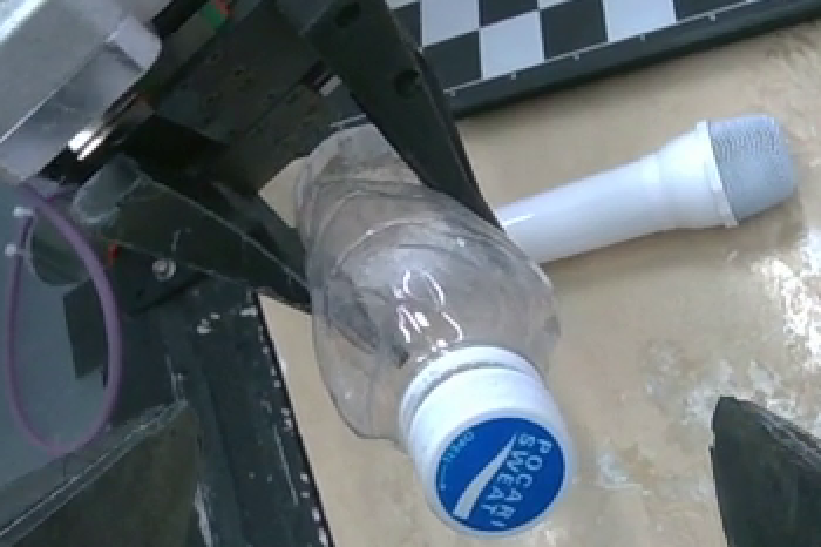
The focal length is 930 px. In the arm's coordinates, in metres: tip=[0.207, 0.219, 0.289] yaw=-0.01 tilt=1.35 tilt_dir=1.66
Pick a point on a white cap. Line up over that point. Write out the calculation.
White cap: pixel (484, 435)
Going straight down, the gripper lands at: (488, 448)
Offset right in the image ≈ 0.000 m
Offset up in the image ≈ 0.002 m
Image right, in the arm's axes = (cos(yaw), sin(yaw)) = (cos(-0.01), sin(-0.01)) = (1.000, -0.010)
Image up, in the arm's axes = (-sin(yaw), cos(yaw)) = (0.010, 1.000)
Move = offset right × image right + offset up × image up = 0.000 × (1.000, -0.010) + 0.002 × (0.010, 1.000) = (0.000, 0.002) m
Goal = tip + move = (0.207, 0.219) + (0.000, 0.002) = (0.207, 0.221) m
Distance to move = √(0.000² + 0.002²) = 0.002 m
Lined up already (within 0.02 m)? 0.002 < 0.02, so yes
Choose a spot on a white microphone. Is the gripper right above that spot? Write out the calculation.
White microphone: pixel (725, 172)
Going straight down, the gripper lands at: (488, 448)
Offset right in the image ≈ 0.030 m
Offset up in the image ≈ 0.178 m
Image right, in the arm's axes = (cos(yaw), sin(yaw)) = (cos(-0.01), sin(-0.01)) = (1.000, -0.010)
Image up, in the arm's axes = (-sin(yaw), cos(yaw)) = (0.010, 1.000)
Move = offset right × image right + offset up × image up = 0.030 × (1.000, -0.010) + 0.178 × (0.010, 1.000) = (0.032, 0.178) m
Goal = tip + move = (0.207, 0.219) + (0.032, 0.178) = (0.239, 0.397) m
Distance to move = √(0.032² + 0.178²) = 0.181 m
Lined up (within 0.02 m)? 0.181 ≥ 0.02, so no
